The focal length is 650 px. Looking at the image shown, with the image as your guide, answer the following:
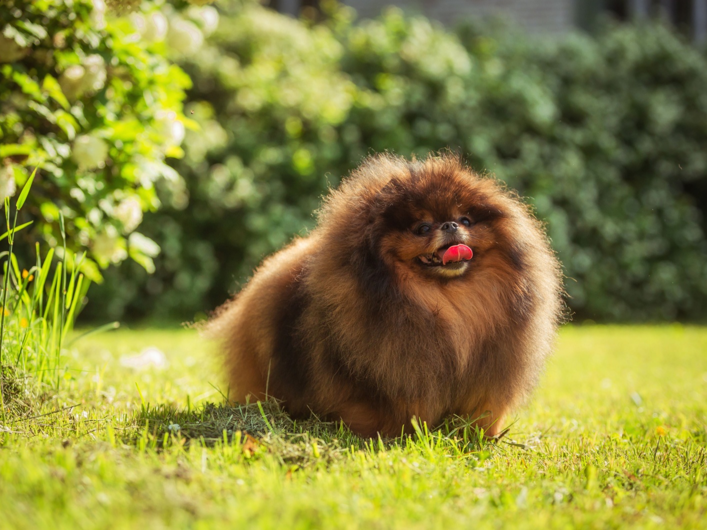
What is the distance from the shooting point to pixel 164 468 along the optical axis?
214 cm

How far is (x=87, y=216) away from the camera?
3677 mm

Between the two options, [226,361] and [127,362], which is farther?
[127,362]

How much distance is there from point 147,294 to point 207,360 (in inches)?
132

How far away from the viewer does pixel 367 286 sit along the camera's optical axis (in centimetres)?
277

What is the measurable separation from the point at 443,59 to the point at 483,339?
19.6 ft

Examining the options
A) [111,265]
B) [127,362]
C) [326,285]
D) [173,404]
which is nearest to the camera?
[326,285]

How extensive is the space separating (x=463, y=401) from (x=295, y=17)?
9804 millimetres

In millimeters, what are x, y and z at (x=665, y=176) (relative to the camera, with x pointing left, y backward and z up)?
(-4396, -9224, 1246)

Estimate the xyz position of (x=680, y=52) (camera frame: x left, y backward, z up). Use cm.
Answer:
(-460, -920, 300)

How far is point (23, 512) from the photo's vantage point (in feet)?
5.90

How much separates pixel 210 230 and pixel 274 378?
5.01m

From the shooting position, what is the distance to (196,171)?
24.1ft

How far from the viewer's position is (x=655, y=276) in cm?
896

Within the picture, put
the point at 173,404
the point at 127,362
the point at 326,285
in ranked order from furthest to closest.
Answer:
the point at 127,362 → the point at 173,404 → the point at 326,285

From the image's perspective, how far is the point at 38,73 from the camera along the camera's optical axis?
3.59m

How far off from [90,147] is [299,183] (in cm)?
441

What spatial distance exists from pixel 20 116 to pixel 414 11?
22.0ft

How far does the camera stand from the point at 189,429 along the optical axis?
2.76 metres

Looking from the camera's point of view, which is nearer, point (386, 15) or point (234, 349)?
point (234, 349)

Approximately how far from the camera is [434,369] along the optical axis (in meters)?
2.79

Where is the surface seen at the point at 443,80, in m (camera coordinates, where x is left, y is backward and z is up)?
(-1.12, -8.11, 2.31)

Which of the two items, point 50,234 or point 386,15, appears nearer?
point 50,234
